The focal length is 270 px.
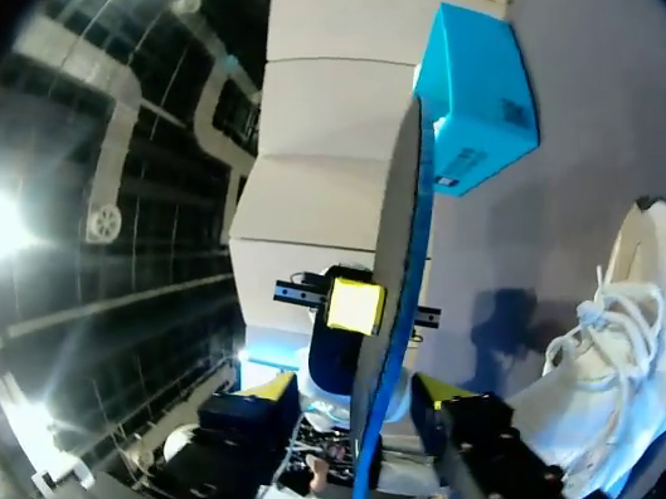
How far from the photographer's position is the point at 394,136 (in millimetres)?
1764

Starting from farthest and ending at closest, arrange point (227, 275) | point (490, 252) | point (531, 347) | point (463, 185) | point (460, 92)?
point (227, 275) > point (463, 185) > point (490, 252) > point (460, 92) > point (531, 347)

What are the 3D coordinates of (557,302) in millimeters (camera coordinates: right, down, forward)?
(256, 54, 219)

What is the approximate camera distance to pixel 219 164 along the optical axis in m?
6.02

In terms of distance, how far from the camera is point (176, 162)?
487.1cm

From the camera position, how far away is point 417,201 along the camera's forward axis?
2.86 inches

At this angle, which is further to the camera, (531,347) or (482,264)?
(482,264)

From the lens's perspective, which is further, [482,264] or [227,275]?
[227,275]

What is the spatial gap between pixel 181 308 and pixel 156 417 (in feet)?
10.42

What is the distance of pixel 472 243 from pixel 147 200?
19.495 ft

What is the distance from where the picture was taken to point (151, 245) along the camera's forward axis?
15.962 ft

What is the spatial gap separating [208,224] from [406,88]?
5866 mm

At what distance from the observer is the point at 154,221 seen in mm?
4826

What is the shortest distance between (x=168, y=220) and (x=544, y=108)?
20.899ft

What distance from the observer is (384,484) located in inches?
36.73

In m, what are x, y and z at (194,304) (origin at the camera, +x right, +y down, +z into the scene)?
(-3.654, 1.346, 6.161)

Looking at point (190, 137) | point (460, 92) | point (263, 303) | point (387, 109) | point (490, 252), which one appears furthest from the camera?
point (190, 137)

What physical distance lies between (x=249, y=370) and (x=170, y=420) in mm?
5959

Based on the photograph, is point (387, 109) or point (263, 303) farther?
point (263, 303)

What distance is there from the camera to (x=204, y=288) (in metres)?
6.40

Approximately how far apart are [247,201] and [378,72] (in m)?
1.33

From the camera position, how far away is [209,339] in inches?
261.55

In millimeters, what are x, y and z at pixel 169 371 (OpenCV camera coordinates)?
(-4340, 2982, 5378)
